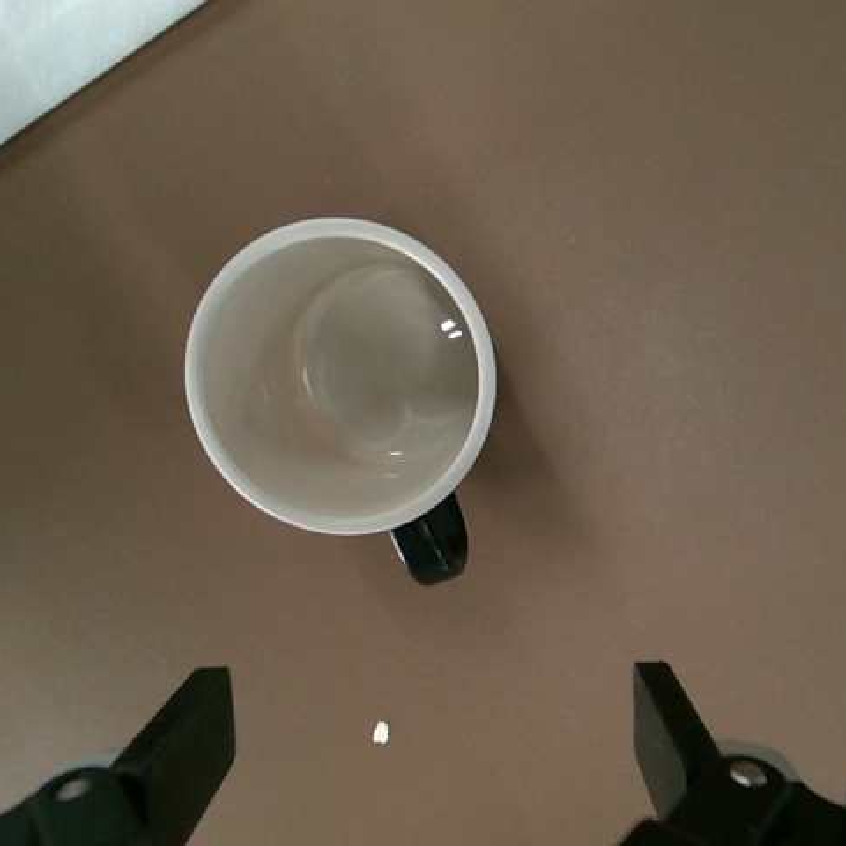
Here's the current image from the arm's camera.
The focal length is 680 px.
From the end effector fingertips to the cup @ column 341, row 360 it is 0.16 metres.
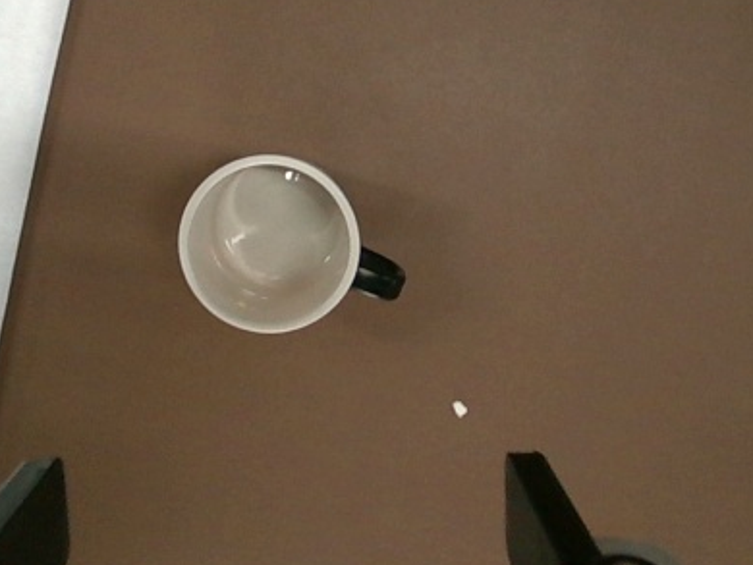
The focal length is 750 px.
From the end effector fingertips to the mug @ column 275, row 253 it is 0.32 metres.
